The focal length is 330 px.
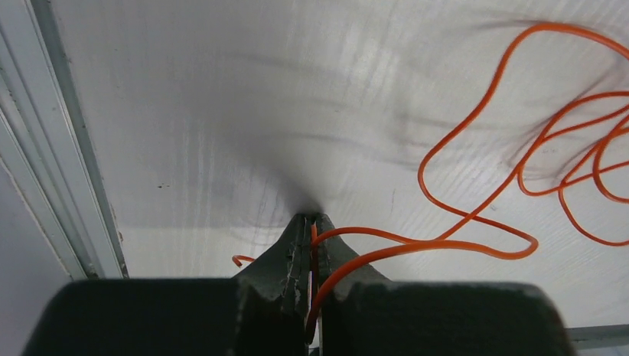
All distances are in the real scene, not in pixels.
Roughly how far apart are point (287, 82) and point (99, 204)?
86 millimetres

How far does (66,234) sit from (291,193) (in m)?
0.092

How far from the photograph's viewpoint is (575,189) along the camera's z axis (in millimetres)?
159

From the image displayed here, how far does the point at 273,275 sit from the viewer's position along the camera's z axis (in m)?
0.079

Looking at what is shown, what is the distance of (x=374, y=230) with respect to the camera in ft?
0.528

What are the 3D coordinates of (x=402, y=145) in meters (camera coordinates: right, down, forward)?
(0.032, -0.012, 0.120)

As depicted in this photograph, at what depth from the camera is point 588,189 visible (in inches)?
6.29

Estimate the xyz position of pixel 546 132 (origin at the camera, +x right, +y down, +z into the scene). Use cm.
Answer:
(8.8, -1.7, 12.4)

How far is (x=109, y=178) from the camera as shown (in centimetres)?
11.4

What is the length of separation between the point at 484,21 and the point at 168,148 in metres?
0.100

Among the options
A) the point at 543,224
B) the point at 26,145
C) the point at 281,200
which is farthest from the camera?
the point at 543,224

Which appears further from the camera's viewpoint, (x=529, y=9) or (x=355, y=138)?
(x=355, y=138)

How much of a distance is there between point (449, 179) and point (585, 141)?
56 millimetres

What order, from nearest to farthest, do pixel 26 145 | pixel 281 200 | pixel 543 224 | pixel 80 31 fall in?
pixel 80 31 < pixel 26 145 < pixel 281 200 < pixel 543 224

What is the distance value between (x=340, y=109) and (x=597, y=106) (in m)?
0.095

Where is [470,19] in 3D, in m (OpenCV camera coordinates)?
(0.041, -0.042, 0.087)

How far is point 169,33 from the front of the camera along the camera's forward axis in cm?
8.0

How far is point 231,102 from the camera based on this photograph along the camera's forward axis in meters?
0.097

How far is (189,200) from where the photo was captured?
12.7 centimetres

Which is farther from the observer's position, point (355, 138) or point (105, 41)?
point (355, 138)

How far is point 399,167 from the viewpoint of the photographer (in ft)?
0.423

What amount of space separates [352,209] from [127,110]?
0.304 feet

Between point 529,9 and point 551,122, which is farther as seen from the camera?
point 551,122
